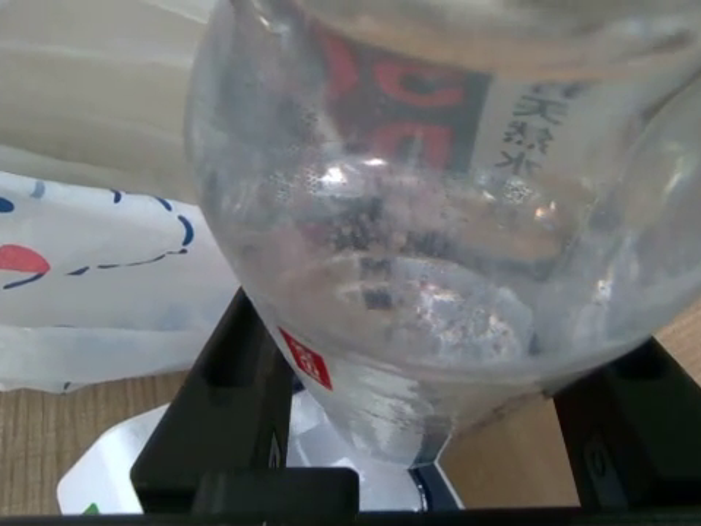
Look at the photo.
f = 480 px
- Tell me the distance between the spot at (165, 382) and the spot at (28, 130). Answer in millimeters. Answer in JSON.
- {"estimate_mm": 137}
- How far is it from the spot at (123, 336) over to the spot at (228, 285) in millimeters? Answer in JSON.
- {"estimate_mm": 38}
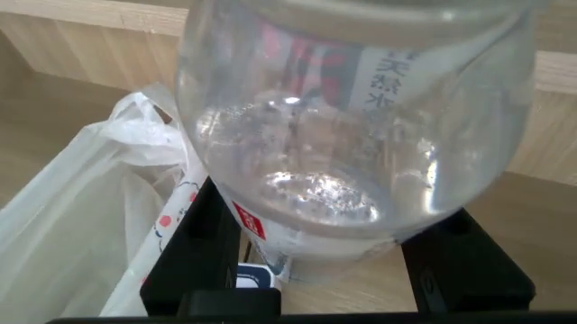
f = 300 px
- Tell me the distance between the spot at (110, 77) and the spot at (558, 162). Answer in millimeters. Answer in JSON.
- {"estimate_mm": 711}
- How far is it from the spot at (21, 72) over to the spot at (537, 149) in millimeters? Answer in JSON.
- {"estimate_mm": 924}
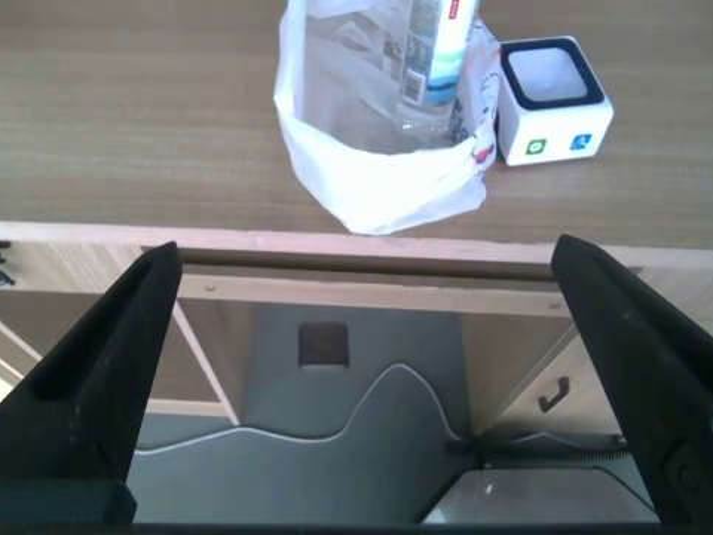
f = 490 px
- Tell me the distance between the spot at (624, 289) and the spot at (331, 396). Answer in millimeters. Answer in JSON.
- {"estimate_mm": 956}
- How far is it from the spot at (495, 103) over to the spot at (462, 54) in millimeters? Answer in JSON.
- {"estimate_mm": 60}
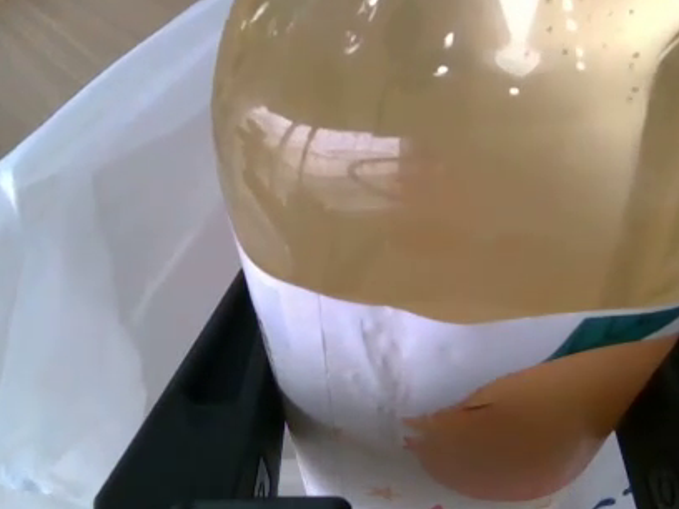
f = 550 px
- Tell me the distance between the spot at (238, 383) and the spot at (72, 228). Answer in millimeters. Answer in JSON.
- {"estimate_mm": 129}
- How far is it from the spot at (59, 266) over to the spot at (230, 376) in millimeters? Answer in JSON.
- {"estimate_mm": 126}
